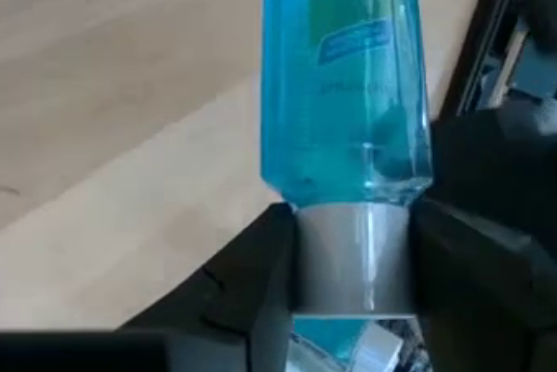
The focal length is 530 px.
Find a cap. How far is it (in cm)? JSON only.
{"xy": [353, 264], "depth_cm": 9.2}
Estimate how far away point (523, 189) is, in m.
0.157
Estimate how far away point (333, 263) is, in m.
0.092
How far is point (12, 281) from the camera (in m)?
0.156
